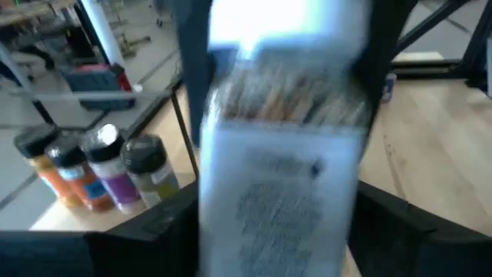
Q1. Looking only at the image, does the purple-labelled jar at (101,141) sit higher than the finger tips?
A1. Yes

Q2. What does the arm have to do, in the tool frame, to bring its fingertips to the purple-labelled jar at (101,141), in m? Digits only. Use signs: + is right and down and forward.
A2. (-0.163, 0.034, 0.146)

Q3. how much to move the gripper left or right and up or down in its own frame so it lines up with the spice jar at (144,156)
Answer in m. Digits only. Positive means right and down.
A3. (-0.112, 0.043)

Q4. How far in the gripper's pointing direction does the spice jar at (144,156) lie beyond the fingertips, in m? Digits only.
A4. 0.127

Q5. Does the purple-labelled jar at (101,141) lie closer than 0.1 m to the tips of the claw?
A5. No

